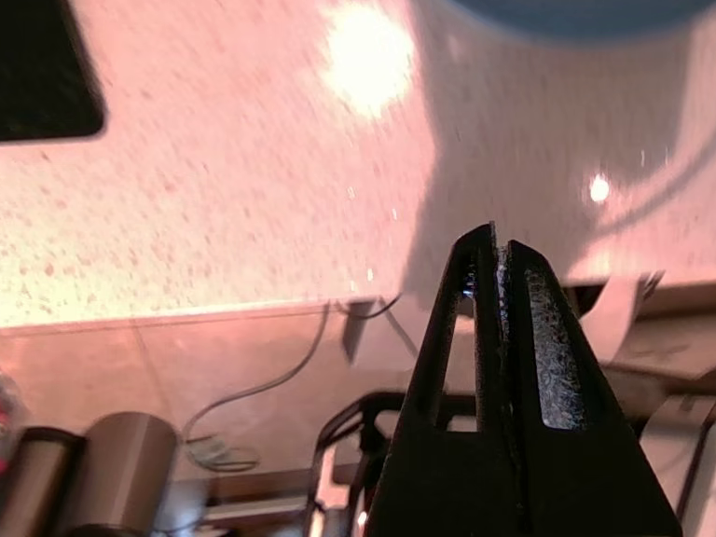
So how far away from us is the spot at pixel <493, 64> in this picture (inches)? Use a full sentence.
The spot at pixel <493, 64> has a depth from the camera of 10.5 inches.

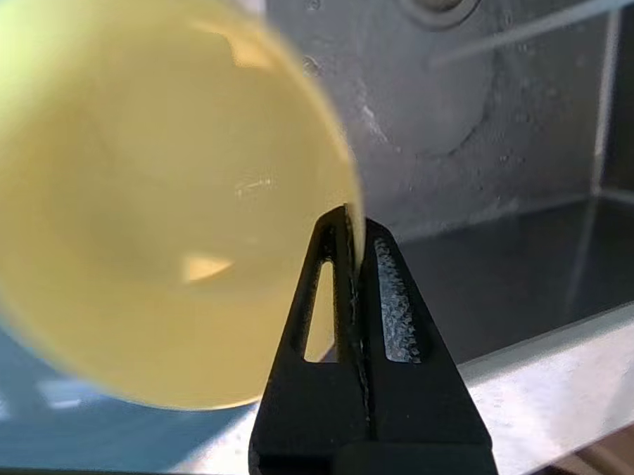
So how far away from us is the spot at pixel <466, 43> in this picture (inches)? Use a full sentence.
The spot at pixel <466, 43> has a depth from the camera of 19.0 inches.

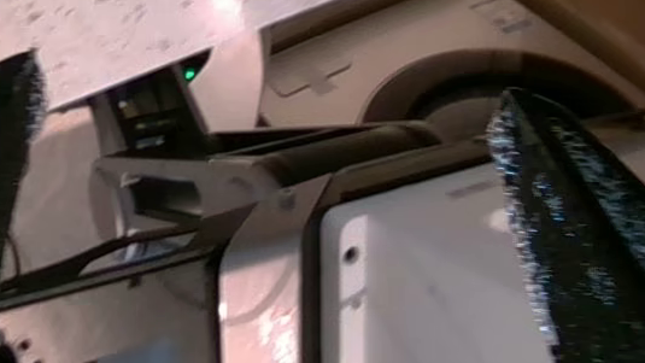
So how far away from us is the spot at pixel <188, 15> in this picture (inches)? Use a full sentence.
The spot at pixel <188, 15> has a depth from the camera of 11.6 inches.

